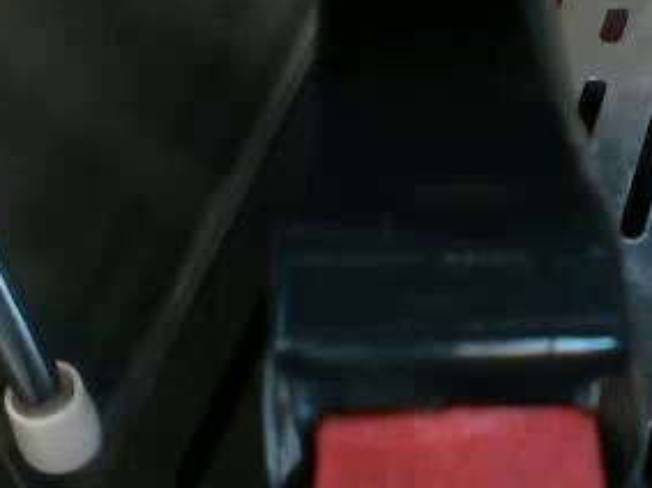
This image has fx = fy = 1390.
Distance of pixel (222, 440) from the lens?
~25.3 cm
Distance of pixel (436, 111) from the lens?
~11.4 cm
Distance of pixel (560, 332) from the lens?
~9.5 cm
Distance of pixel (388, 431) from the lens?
~9.4 cm
